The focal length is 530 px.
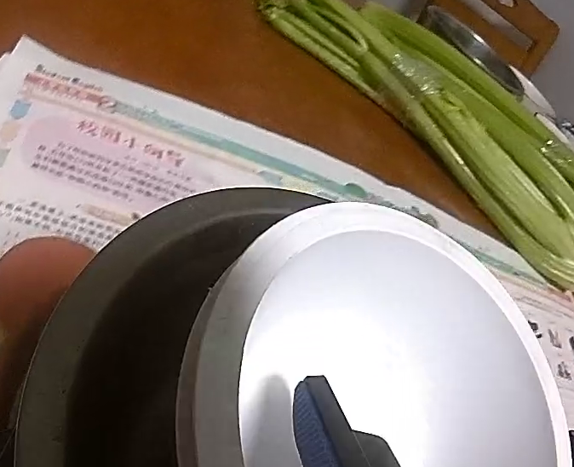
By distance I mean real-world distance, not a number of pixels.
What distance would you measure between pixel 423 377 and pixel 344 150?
0.864 feet

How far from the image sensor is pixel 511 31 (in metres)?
1.337

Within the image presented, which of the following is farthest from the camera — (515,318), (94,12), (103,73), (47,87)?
(94,12)

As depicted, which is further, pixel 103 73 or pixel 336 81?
pixel 336 81

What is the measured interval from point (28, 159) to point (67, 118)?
0.041 meters

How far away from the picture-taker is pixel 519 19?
1264 millimetres

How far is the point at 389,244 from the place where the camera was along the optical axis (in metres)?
0.128

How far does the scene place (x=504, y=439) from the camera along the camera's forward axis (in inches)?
5.24

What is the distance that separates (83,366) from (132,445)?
18 mm

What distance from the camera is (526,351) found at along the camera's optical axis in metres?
0.135

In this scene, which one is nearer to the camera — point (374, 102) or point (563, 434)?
point (563, 434)

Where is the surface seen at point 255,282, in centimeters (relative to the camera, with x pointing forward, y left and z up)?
(9.5, 0.6, -0.9)

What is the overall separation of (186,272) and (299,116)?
0.297 meters

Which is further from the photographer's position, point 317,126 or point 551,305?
point 551,305

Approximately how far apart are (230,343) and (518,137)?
1.504ft

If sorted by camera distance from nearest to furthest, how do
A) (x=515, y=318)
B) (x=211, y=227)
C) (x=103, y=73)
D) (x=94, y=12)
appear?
(x=211, y=227) → (x=515, y=318) → (x=103, y=73) → (x=94, y=12)

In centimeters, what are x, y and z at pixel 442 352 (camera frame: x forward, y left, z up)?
(14.6, -4.6, -3.4)

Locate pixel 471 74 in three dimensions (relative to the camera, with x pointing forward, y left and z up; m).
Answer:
(0.550, -0.213, 0.177)

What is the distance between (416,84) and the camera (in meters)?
0.450

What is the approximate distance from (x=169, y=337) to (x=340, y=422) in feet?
0.127

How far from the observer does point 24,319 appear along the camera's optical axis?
0.498 ft

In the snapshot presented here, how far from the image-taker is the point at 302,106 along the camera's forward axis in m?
0.400

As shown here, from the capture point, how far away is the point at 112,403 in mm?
88
